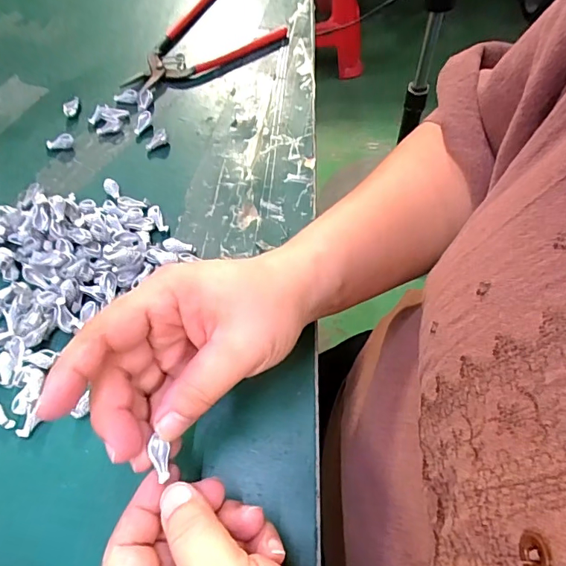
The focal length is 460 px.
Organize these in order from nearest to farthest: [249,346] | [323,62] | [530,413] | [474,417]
[530,413] → [474,417] → [249,346] → [323,62]

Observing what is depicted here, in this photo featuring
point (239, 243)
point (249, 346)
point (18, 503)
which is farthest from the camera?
point (239, 243)

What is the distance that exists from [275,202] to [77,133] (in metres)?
0.181

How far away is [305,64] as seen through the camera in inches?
16.26

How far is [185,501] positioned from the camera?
196mm

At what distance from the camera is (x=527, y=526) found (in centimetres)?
14.6

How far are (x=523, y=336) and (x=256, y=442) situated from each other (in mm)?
152

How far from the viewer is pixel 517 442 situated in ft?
0.520

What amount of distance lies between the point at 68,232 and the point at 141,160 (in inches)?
3.46

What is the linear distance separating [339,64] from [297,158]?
128.1cm

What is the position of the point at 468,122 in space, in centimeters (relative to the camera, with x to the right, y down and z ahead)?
(11.6, -10.1, 28.6)

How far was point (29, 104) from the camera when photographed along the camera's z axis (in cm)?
40.6

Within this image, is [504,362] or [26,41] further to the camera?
[26,41]

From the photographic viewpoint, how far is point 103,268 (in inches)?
11.99

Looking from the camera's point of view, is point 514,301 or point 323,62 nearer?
point 514,301

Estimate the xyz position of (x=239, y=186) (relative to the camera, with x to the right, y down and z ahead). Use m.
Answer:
(-0.032, -0.071, 0.343)

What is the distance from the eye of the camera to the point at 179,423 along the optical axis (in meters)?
0.212

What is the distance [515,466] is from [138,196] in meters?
0.289

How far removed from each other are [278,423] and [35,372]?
145mm

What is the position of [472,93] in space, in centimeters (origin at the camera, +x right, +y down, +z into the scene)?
(12.1, -12.1, 29.0)

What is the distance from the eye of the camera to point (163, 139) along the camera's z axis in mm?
366

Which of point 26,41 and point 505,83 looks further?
point 26,41

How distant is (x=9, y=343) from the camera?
28.9cm
